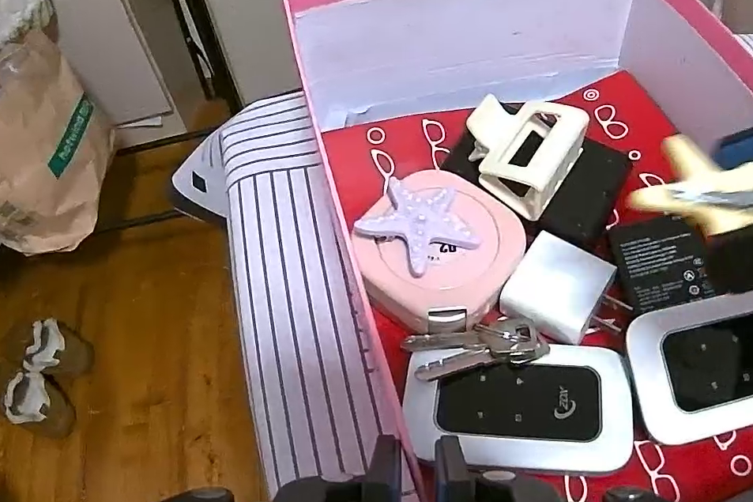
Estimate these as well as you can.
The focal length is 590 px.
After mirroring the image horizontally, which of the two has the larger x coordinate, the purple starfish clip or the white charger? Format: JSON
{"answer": "the purple starfish clip"}

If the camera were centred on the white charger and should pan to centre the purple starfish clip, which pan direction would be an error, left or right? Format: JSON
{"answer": "right"}

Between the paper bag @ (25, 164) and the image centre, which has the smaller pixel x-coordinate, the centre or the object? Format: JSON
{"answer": "the object"}

